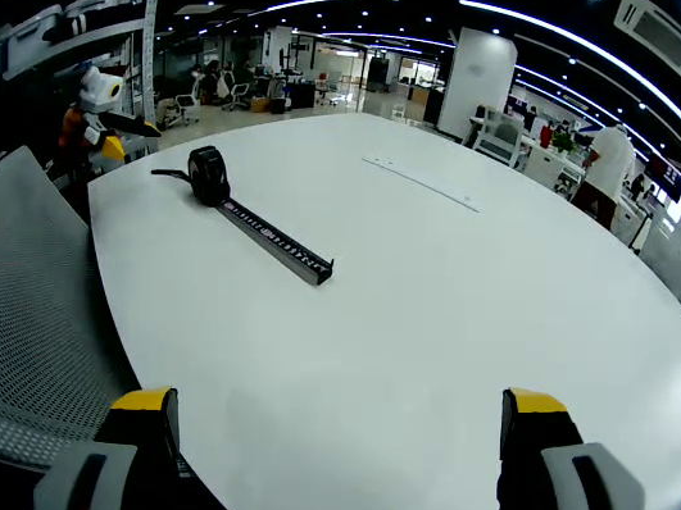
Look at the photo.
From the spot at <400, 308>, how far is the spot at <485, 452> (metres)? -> 0.180
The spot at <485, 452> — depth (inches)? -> 6.5
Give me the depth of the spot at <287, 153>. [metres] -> 0.621
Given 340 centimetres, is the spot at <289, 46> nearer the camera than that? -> No
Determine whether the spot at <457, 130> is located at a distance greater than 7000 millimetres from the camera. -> No
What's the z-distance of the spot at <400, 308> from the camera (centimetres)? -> 29.0
